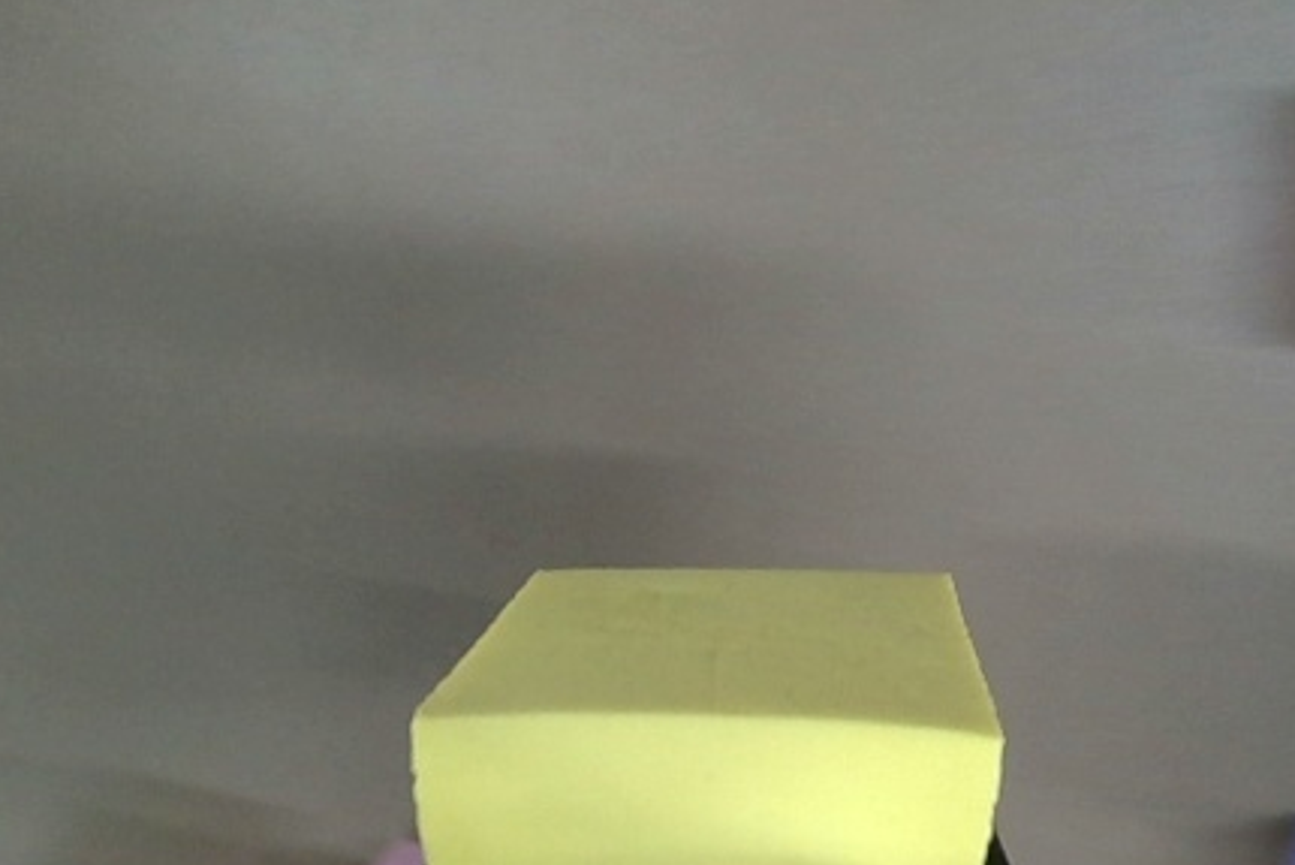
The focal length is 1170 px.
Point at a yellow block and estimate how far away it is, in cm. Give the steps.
Position in the image: (706, 791)
Opposite edges: (429, 854), (983, 854)
Size in the image = 983 - 429 = 554 px
Physical size ~ 5.9 cm
Distance from the camera = focal length * physical size / size in the image = 1170 * 5.9 / 554 = 12.5 cm
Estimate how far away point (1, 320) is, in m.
0.32
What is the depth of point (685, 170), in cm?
28.8
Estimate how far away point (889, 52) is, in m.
0.28
